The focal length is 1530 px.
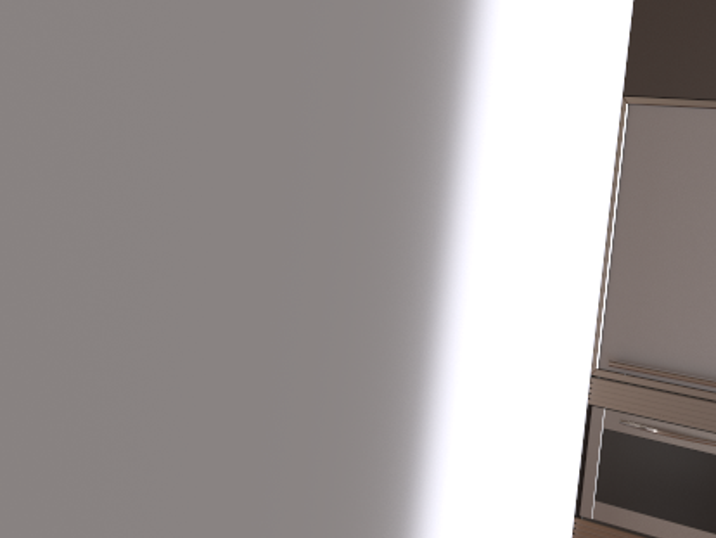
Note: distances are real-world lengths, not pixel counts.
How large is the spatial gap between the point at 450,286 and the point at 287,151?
12cm

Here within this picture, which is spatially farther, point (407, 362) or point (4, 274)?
point (407, 362)

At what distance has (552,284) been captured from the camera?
826 millimetres

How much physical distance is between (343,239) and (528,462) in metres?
0.22

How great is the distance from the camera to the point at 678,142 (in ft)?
13.1

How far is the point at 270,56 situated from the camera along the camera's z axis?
2.07 feet

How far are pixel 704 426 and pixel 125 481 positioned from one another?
3.46m

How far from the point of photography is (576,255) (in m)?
0.84

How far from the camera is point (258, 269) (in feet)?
2.10

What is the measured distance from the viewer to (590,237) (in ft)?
2.77

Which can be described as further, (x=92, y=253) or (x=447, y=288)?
(x=447, y=288)

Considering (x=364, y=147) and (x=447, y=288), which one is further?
(x=447, y=288)

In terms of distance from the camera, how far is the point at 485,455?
0.76 meters

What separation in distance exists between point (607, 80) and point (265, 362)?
0.98 feet

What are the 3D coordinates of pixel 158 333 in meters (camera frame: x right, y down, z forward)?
(-0.08, 0.02, 0.61)

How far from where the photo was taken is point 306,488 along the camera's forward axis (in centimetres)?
67

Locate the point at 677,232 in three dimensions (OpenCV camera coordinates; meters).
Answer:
(0.84, -0.10, 3.99)

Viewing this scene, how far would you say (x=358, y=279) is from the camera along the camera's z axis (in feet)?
2.23

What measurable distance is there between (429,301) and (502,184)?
0.24 feet

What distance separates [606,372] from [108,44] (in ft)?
12.0

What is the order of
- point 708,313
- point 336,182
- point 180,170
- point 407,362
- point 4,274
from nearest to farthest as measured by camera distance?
point 4,274 → point 180,170 → point 336,182 → point 407,362 → point 708,313

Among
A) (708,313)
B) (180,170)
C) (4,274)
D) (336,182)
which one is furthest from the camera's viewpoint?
(708,313)

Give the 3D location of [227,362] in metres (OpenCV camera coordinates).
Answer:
(-0.05, 0.04, 0.63)
